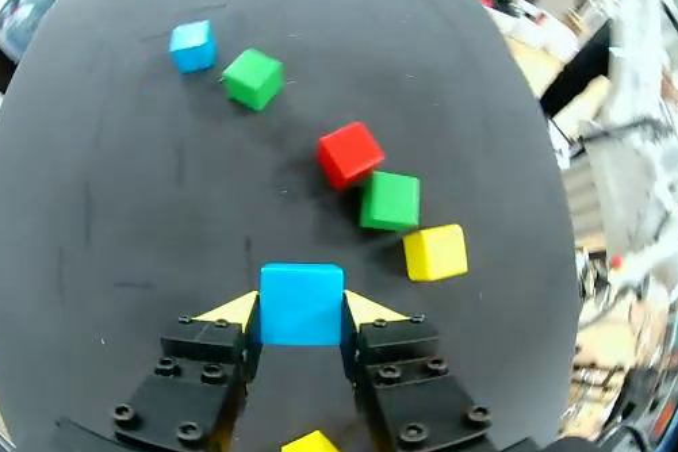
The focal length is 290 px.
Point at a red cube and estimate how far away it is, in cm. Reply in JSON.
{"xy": [349, 152], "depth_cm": 17.5}
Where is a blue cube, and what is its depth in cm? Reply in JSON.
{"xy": [303, 301], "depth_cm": 9.7}
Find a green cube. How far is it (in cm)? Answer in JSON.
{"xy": [391, 202], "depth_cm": 16.6}
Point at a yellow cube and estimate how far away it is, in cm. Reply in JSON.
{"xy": [435, 251], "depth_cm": 15.9}
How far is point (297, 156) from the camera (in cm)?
20.4
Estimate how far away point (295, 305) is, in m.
0.097
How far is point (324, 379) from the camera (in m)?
0.160
